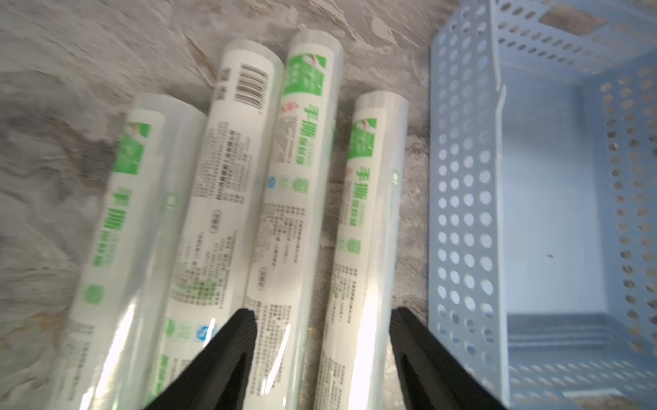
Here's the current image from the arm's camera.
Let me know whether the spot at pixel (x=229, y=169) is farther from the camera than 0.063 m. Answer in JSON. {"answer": true}
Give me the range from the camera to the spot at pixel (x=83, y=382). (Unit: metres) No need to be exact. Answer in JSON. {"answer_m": 0.12}
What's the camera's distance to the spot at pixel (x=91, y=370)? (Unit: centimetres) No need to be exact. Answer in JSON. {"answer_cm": 12}
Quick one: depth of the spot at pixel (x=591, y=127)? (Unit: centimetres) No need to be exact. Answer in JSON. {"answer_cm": 29}
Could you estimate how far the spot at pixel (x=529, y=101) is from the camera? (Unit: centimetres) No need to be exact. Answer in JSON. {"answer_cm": 28}
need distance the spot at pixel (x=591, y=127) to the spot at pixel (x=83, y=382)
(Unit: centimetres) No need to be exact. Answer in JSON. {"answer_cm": 52}
